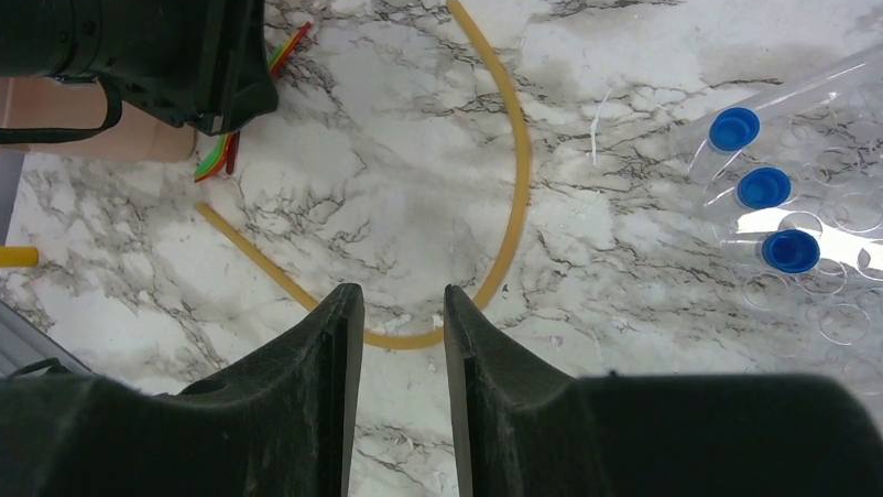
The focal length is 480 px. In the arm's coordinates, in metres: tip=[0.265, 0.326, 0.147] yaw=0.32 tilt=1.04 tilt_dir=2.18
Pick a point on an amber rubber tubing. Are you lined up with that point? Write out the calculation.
Amber rubber tubing: at (385, 342)
Spot straight below the gripper: (512, 289)
Error right in the picture ≈ -0.082 m
Error up in the picture ≈ -0.033 m
Picture right, in the arm's axes = (cos(yaw), sin(yaw)) = (cos(0.32), sin(0.32)) = (0.949, 0.315)
Picture up, in the arm's axes = (-sin(yaw), cos(yaw)) = (-0.315, 0.949)
Move = error right × picture right + error up × picture up = -0.082 × (0.949, 0.315) + (-0.033) × (-0.315, 0.949) = (-0.067, -0.057) m
Goal = tip + move = (0.265, 0.326) + (-0.067, -0.057) = (0.198, 0.269) m
Length of the move = √((-0.067)² + (-0.057)²) = 0.088 m
Lined up (within 0.02 m)? 0.088 ≥ 0.02, so no
